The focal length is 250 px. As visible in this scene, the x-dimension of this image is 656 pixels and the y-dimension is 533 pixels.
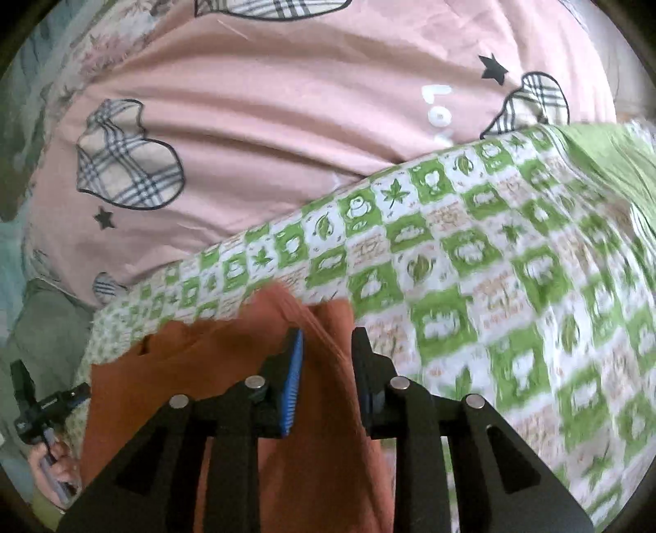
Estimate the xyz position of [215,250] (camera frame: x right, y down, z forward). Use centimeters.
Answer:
(-14.8, -2.7, 31.8)

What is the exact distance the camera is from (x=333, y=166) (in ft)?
0.881

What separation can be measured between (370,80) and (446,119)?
0.316ft

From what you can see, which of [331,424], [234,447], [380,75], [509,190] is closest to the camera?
[234,447]

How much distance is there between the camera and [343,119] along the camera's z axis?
0.233 metres

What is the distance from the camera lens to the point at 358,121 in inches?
9.23

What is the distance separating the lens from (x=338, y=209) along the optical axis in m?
0.259

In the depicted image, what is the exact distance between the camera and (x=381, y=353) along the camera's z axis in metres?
0.154

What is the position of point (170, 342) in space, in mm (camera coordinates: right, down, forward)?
(-167, 78, 227)

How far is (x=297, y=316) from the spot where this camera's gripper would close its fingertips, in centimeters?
3.3

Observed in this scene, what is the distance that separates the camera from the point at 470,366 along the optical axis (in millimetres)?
124

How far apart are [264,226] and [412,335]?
219mm

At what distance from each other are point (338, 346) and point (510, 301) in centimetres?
11.6

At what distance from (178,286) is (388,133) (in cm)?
34.3

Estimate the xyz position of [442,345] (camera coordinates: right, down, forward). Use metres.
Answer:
(0.072, 0.046, 0.139)

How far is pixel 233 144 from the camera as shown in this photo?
0.801 ft

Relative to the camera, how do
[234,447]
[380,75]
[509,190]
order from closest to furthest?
[234,447] < [509,190] < [380,75]

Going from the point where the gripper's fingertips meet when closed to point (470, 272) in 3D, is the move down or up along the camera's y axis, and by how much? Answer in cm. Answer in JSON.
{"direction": "up", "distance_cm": 3.5}

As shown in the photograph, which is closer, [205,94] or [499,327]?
[499,327]

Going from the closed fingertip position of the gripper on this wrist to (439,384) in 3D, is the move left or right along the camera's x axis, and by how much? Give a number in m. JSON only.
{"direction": "right", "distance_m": 0.067}

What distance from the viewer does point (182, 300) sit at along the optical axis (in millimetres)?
311

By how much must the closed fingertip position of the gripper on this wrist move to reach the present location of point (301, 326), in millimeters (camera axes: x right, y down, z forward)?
(-15, -2, 23)

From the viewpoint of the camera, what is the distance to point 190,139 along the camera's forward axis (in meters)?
0.231

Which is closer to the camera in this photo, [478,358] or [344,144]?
[478,358]

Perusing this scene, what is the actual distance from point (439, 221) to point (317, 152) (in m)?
0.148

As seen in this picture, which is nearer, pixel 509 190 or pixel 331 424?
pixel 331 424

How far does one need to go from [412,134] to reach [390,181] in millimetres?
67
